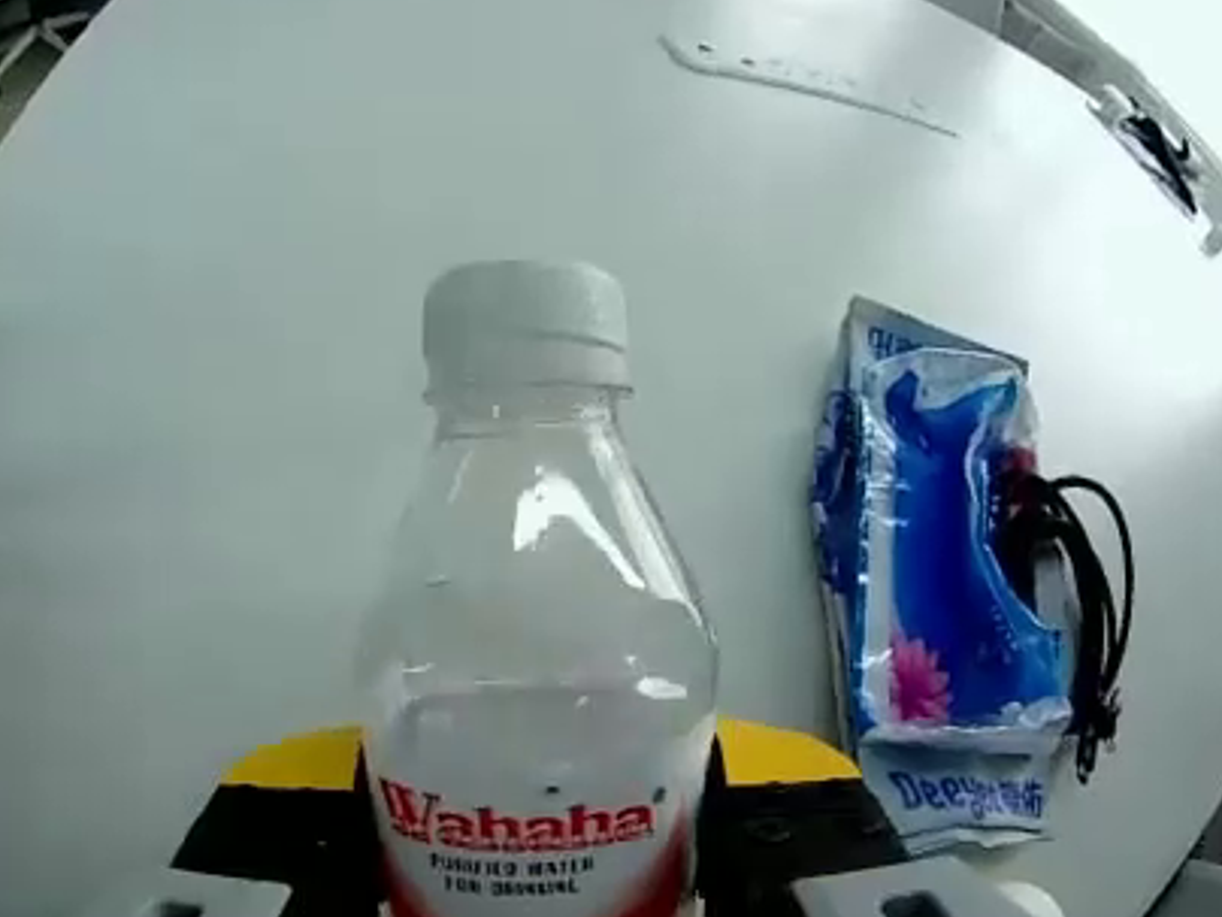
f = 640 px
which way does the blue tissue pack need to move to get to the wide white cap at 512,325? left or right?
Left.

If the robot picked up the blue tissue pack and set it down at the wide white cap at 512,325, would the object move farther from the camera or closer to the camera?
Closer.

Which is it in the photo: is the wide white cap at 512,325 up or down from the blue tissue pack?
Up.

